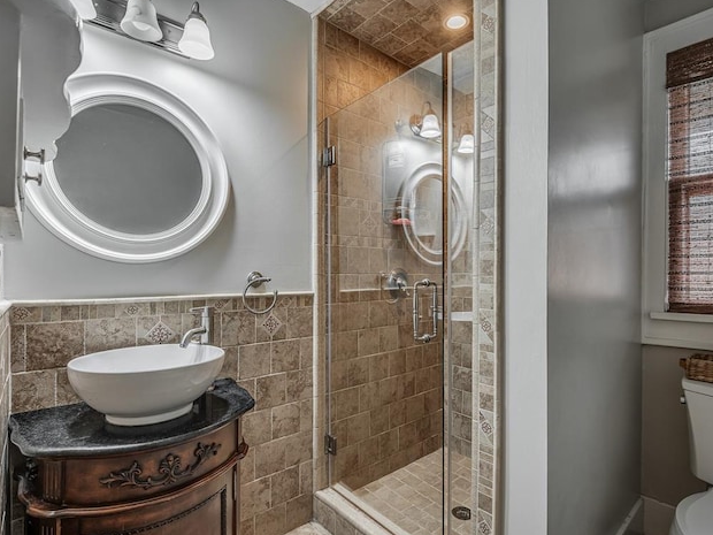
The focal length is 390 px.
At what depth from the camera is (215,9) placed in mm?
1760

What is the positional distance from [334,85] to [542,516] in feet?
6.92

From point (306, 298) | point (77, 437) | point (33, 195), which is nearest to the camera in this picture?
point (77, 437)

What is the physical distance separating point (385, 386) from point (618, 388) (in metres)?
1.02

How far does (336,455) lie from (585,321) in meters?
1.35

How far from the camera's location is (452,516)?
1.48 meters

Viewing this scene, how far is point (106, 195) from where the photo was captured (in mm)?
1481

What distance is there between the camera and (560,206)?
1.25 metres

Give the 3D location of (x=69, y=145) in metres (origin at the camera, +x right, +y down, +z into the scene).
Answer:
(-1.03, -0.44, 1.41)

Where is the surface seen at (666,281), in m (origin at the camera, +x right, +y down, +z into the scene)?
(1.52, 0.07, 1.94)

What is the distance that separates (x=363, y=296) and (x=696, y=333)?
5.09 feet

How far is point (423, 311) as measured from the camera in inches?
66.4

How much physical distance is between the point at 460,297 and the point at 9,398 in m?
1.51

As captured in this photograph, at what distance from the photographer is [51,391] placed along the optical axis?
1318 mm

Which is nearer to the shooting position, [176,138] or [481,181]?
[481,181]

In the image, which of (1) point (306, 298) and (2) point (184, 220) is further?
(1) point (306, 298)

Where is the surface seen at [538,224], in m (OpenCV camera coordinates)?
(0.55, -0.13, 1.19)

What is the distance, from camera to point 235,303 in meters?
1.76

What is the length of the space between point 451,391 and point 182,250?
1.21m

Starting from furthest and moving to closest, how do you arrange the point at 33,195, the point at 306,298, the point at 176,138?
1. the point at 306,298
2. the point at 176,138
3. the point at 33,195

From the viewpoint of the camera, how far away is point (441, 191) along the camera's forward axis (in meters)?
1.59

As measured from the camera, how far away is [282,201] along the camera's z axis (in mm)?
1976

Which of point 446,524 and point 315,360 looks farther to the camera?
point 315,360
